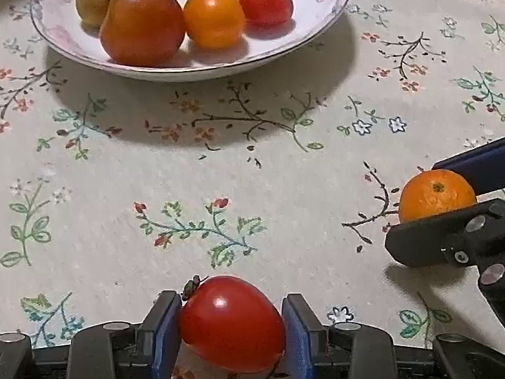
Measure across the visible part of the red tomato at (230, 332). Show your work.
Actual span ≈ 2.6 cm
Edges: (212, 363), (257, 289)
Apparent span = √((257 − 212)² + (363 − 289)²) = 87 px
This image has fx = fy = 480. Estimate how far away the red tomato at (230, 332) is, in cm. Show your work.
Depth = focal length × actual span ÷ apparent span = 480 × 2.6 ÷ 87 = 14.3 cm
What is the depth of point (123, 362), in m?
0.101
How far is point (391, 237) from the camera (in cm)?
17.1
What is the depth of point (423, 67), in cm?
25.6
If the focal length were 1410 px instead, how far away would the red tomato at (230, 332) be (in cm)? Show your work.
Depth = focal length × actual span ÷ apparent span = 1410 × 2.6 ÷ 87 = 42.1 cm
